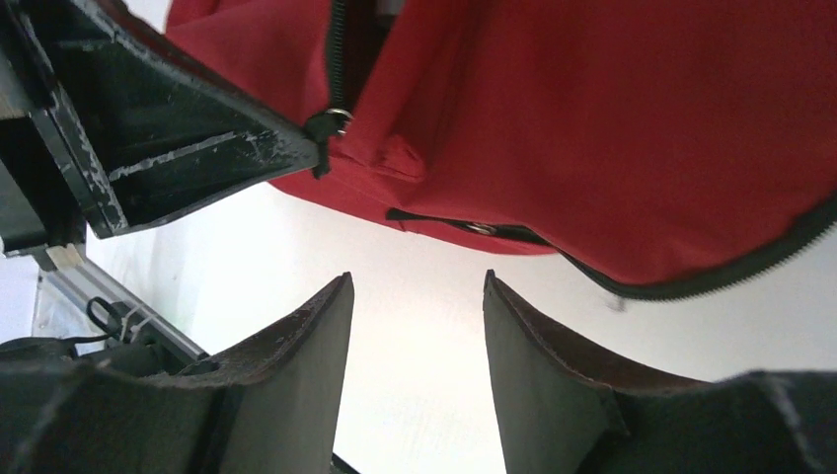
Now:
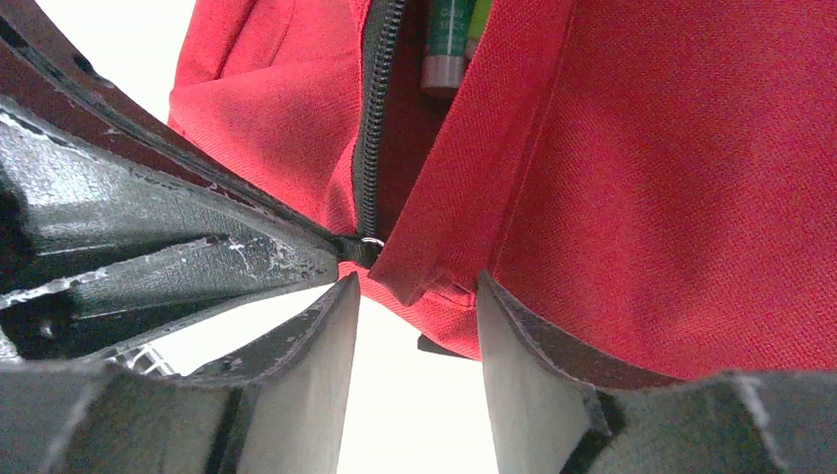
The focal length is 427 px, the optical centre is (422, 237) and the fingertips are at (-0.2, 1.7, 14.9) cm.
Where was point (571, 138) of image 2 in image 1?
[495, 24]
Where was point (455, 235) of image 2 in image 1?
[406, 107]
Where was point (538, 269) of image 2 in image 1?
[469, 131]
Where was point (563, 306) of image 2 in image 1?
[486, 159]
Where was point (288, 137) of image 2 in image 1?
[269, 56]
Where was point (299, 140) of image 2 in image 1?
[278, 57]
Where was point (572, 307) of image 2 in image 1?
[492, 159]
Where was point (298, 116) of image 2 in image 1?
[276, 37]
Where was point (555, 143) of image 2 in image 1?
[483, 29]
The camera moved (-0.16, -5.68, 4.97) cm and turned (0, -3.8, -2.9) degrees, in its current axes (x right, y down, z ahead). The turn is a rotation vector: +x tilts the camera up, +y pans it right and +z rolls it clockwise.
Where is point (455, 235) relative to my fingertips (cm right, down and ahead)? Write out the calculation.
In image 1: (406, 107)
Lens distortion: small
Corrected for the turn = (406, 107) rotated by (0, 3.8, 2.9) degrees = (441, 107)
Parallax in y = 107 - 235 = -128 px
Pixels from centre = 107 - 237 = -130 px
Depth = (focal length * move down - pixels from centre * move ahead) / parallax = (427 * (-5.68) - (-130) * 4.97) / (-128) = (-2425.36 - (-646.1)) / (-128) = -1779.26 / (-128) = 13.9 cm
Right of the camera = (x - centre x) * depth / focal length = (455 - 422) * 13.9 / 427 = 1.1 cm
Down from the camera = (y - centre y) * depth / focal length = (235 - 237) * 13.9 / 427 = -0.1 cm
From the fingertips = (right, down, depth) - fingertips = (1.1, -0.1, 13.9) - (-0.2, 1.7, 14.9) = (1.3, -1.8, -1.0) cm
Would the fingertips close on that exact spot? no
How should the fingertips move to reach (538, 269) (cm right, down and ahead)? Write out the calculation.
In image 1: (469, 131)
Lens distortion: small
Corrected for the turn = (469, 131) rotated by (0, 3.8, 2.9) degrees = (503, 133)
Parallax in y = 133 - 269 = -136 px
Pixels from centre = 133 - 237 = -104 px
Depth = (focal length * move down - pixels from centre * move ahead) / parallax = (427 * (-5.68) - (-104) * 4.97) / (-136) = (-2425.36 - (-516.88)) / (-136) = -1908.48 / (-136) = 14.0 cm
Right of the camera = (x - centre x) * depth / focal length = (538 - 422) * 14.0 / 427 = 3.8 cm
Down from the camera = (y - centre y) * depth / focal length = (269 - 237) * 14.0 / 427 = 1.0 cm
From the fingertips = (right, down, depth) - fingertips = (3.8, 1.0, 14.0) - (-0.2, 1.7, 14.9) = (4.0, -0.7, -0.9) cm
Would the fingertips close on that exact spot? maybe
